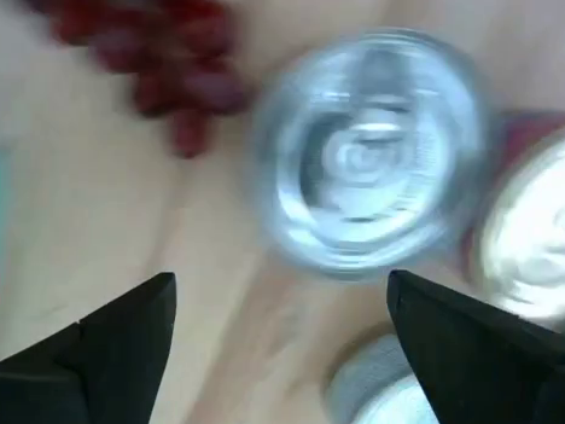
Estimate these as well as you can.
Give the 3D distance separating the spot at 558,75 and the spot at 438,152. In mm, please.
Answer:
81 mm
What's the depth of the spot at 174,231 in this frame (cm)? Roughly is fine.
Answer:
16 cm
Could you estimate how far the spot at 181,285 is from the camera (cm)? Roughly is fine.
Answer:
17 cm
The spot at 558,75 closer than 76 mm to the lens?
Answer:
no
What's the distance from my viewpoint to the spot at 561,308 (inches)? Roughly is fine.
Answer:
7 in
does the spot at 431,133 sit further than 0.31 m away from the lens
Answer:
no
